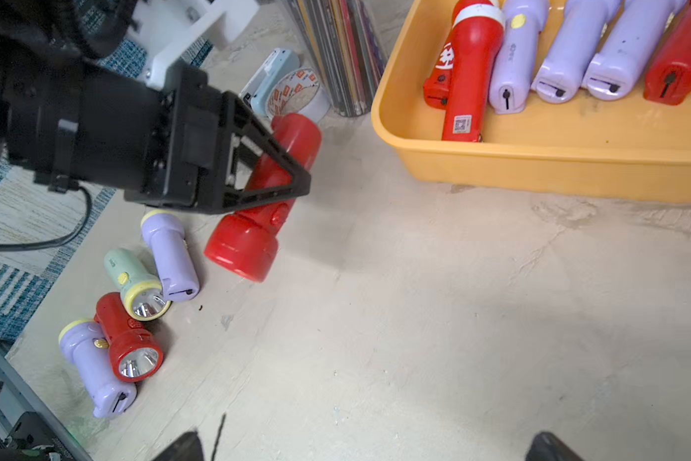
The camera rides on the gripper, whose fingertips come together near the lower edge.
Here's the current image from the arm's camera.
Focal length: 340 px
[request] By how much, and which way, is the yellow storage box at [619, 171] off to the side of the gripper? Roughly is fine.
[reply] Should be 17 cm to the right.
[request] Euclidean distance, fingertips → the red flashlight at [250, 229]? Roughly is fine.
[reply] The gap is 18 cm.
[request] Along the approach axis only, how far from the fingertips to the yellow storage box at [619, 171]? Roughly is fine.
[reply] That'd be 17 cm.
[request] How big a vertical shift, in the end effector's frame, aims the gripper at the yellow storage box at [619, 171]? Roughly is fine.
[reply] Should be 4 cm up.
